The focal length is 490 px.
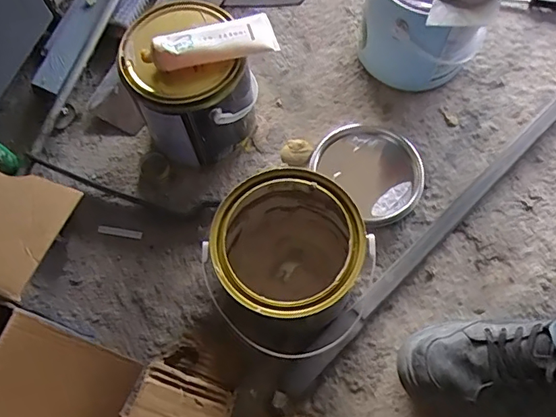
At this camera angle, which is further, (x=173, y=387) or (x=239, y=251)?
(x=239, y=251)

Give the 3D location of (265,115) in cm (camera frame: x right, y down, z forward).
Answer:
(-1.9, -13.7, 71.8)

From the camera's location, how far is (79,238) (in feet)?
2.156

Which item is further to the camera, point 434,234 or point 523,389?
point 434,234

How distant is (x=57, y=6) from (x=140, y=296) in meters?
0.465

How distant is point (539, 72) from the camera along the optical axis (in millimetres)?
726

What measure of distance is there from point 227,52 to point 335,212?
0.222 m

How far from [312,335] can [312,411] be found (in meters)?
0.087

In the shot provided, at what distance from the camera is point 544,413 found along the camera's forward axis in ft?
1.753

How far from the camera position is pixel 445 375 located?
0.531m

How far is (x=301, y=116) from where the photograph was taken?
717 millimetres

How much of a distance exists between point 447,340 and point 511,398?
84mm

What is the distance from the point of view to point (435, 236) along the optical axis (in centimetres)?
63.8

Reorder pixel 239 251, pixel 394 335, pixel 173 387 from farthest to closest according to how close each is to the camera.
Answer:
1. pixel 239 251
2. pixel 394 335
3. pixel 173 387

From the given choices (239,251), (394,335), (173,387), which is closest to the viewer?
(173,387)

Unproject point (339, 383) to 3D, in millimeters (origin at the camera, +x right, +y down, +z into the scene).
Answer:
(73, 208, 589)

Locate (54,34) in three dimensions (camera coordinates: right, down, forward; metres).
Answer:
(-0.331, -0.257, 0.715)

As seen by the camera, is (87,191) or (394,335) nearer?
(394,335)

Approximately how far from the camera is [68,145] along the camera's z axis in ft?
2.319

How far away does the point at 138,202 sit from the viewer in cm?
67.0

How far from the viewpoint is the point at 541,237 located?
2.107 ft

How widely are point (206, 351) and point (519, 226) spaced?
43.0cm

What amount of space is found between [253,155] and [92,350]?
0.341m
